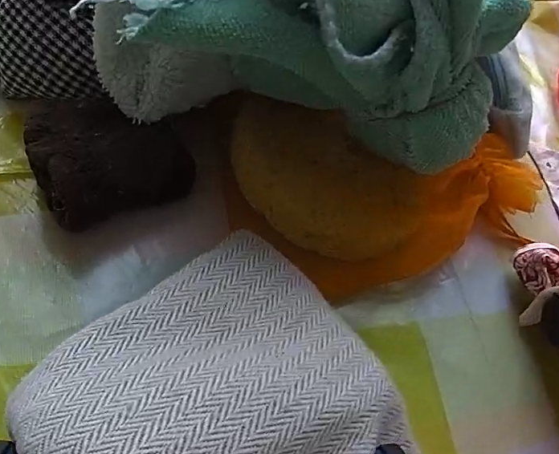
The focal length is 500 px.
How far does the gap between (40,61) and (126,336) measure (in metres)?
0.120

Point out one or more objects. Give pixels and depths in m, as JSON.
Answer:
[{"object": "grey herringbone drawstring bag", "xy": [204, 426], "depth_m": 0.094}, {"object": "green towel", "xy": [300, 26], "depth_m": 0.118}, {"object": "dark cloth", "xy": [104, 172], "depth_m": 0.145}, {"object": "checked cloth", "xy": [33, 34], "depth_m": 0.162}]

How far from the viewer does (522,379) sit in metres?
0.170

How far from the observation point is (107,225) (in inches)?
6.29

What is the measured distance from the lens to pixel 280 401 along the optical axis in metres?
0.102

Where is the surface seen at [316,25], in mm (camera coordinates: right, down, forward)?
(11, -52, 119)

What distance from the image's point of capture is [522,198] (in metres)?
0.204

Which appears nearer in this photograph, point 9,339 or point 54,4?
point 9,339

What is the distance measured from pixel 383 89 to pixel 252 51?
1.60 inches

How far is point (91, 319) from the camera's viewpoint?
0.139 metres

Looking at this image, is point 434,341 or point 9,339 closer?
point 9,339

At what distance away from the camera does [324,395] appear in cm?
10.7

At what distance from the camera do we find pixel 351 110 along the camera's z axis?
0.528 ft

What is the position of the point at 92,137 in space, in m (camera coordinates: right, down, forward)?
(-0.058, -0.030, 0.148)

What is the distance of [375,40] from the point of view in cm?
12.6

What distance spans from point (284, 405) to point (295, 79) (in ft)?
0.327

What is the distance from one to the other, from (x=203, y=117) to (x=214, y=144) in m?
0.013

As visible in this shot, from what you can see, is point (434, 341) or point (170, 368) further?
point (434, 341)
